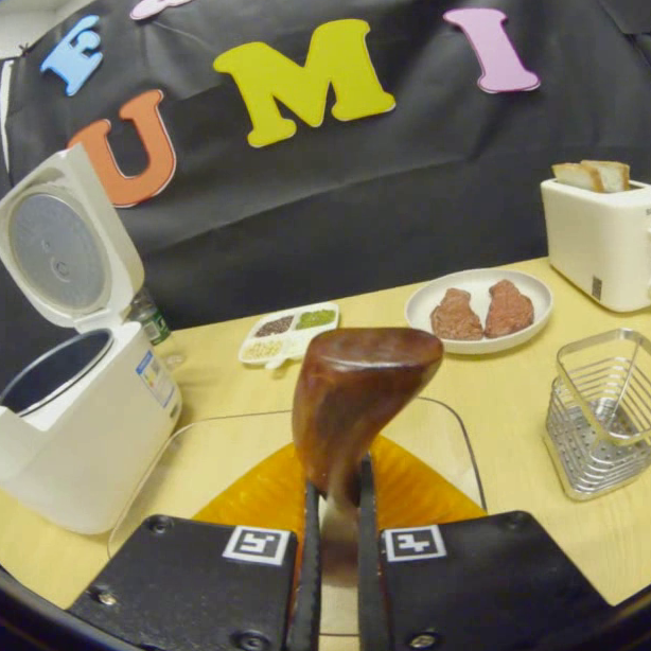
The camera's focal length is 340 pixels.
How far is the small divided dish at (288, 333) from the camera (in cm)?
58.0
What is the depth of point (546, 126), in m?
0.571
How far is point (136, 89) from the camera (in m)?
0.549
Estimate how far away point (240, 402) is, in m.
0.428
